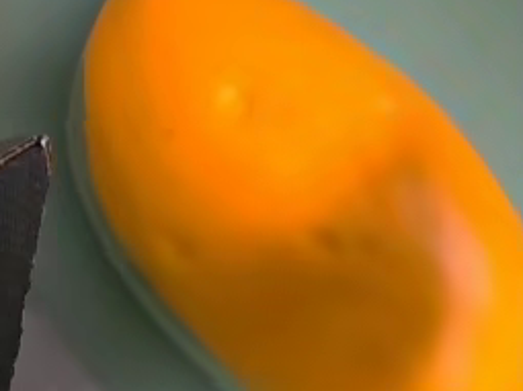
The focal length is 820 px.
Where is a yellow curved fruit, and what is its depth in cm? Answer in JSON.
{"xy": [292, 195], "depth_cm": 11.9}
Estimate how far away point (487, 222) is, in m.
0.124
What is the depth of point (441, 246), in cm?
11.8
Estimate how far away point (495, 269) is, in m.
0.120
